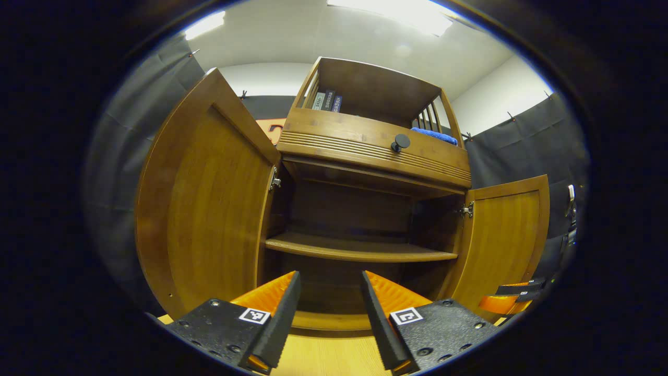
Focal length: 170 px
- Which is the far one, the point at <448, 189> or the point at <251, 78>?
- the point at <251, 78>
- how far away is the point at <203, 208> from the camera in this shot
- approx. 5.5 inches
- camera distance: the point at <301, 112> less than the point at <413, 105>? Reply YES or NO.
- YES
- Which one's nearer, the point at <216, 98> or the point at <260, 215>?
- the point at <216, 98>
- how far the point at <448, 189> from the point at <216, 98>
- approx. 19.4 inches
